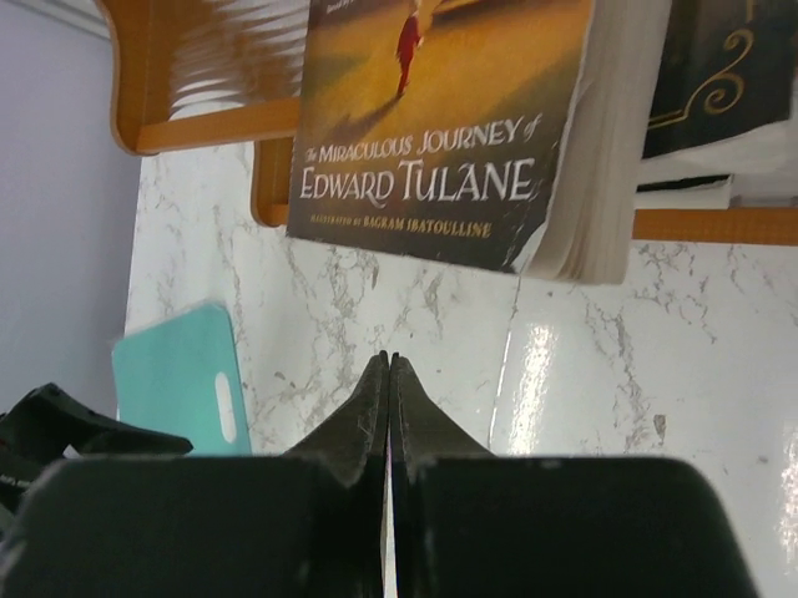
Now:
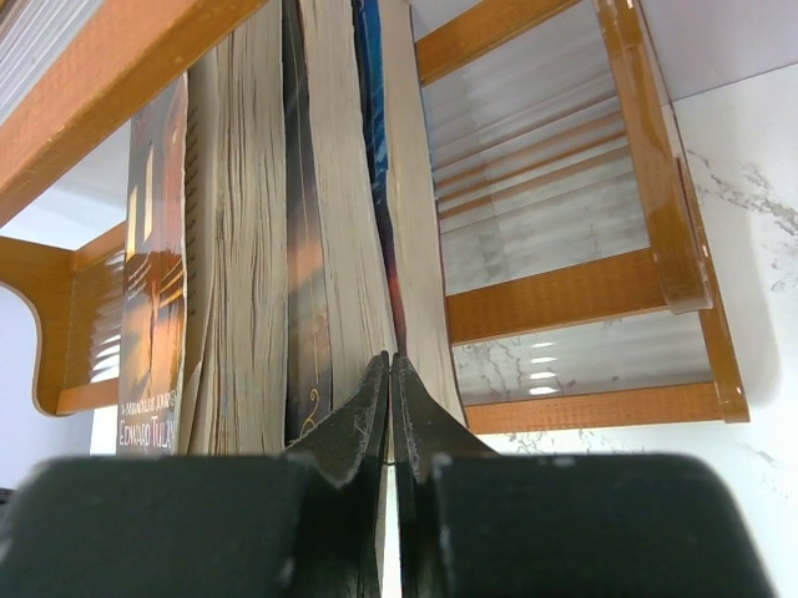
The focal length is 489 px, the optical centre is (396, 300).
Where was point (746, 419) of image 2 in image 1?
out of view
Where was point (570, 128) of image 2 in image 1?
out of view
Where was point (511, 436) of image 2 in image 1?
[642, 246]
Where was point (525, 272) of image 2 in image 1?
hidden
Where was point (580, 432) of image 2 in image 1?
[729, 250]
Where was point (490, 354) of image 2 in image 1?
hidden
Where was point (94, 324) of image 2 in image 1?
[176, 52]
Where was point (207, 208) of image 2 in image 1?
out of view
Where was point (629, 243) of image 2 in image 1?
out of view
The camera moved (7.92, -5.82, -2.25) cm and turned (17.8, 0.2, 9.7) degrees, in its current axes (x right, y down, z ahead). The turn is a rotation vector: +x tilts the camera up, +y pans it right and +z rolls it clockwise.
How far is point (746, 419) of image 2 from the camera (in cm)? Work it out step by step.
Match in image 1: out of view, so can't triangulate
Estimated depth ≈ 24.0 cm
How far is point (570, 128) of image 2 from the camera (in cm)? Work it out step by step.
Match in image 1: out of view, so can't triangulate
Estimated depth ≈ 32.4 cm
